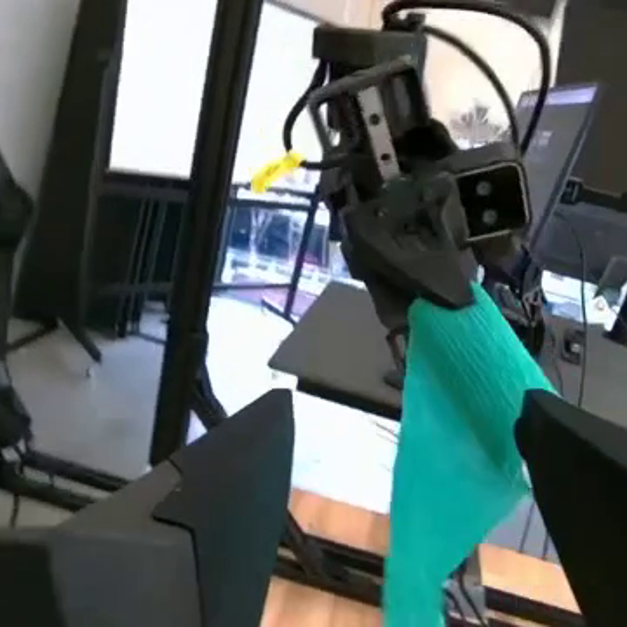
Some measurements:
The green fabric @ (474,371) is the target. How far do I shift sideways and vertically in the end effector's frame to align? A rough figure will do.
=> 3cm right; 4cm down.
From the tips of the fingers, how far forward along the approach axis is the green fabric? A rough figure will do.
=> 9cm.
